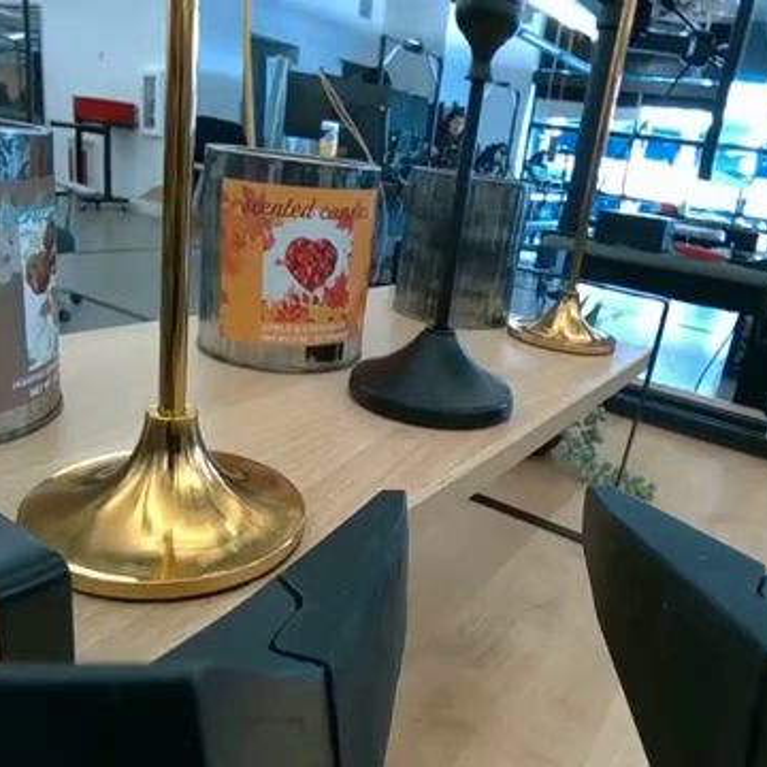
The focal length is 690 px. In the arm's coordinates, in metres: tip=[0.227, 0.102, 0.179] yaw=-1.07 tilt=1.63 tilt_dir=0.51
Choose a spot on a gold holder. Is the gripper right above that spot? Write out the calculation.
Gold holder: pixel (169, 520)
Where the gripper would land: (445, 756)
Gap right in the picture ≈ -0.062 m
Gap up in the picture ≈ 0.034 m
Picture right, in the arm's axes = (cos(yaw), sin(yaw)) = (cos(-1.07), sin(-1.07)) = (0.480, -0.877)
Picture up, in the arm's axes = (-sin(yaw), cos(yaw)) = (0.877, 0.480)
Move = gap right × picture right + gap up × picture up = -0.062 × (0.480, -0.877) + 0.034 × (0.877, 0.480) = (0.000, 0.071) m
Target = tip + move = (0.227, 0.102) + (0.000, 0.071) = (0.227, 0.173) m
Distance to move = √(0.000² + 0.071²) = 0.071 m
Lined up (within 0.02 m)? 0.071 ≥ 0.02, so no
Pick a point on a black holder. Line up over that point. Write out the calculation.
Black holder: pixel (425, 386)
Where the gripper would land: (445, 756)
Gap right in the picture ≈ -0.008 m
Gap up in the picture ≈ 0.156 m
Picture right, in the arm's axes = (cos(yaw), sin(yaw)) = (cos(-1.07), sin(-1.07)) = (0.480, -0.877)
Picture up, in the arm's axes = (-sin(yaw), cos(yaw)) = (0.877, 0.480)
Move = gap right × picture right + gap up × picture up = -0.008 × (0.480, -0.877) + 0.156 × (0.877, 0.480) = (0.133, 0.082) m
Target = tip + move = (0.227, 0.102) + (0.133, 0.082) = (0.360, 0.184) m
Distance to move = √(0.133² + 0.082²) = 0.156 m
Lined up before the move (within 0.02 m)? 0.156 ≥ 0.02, so no
